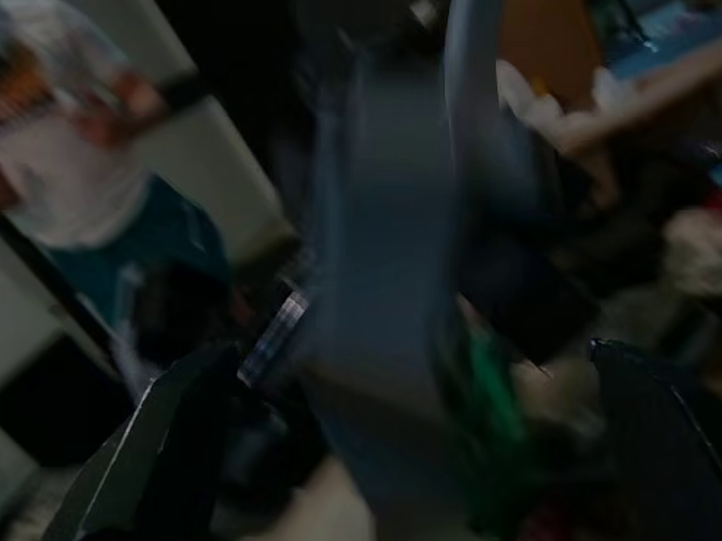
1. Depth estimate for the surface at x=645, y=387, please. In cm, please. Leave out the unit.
8.8
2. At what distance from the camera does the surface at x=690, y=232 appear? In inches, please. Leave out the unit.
12.4
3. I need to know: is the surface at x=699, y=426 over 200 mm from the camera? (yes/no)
No
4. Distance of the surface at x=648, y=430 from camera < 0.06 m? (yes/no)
No
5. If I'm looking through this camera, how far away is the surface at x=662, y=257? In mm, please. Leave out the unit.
321
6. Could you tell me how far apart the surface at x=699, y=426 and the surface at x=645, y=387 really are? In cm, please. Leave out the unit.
1.4
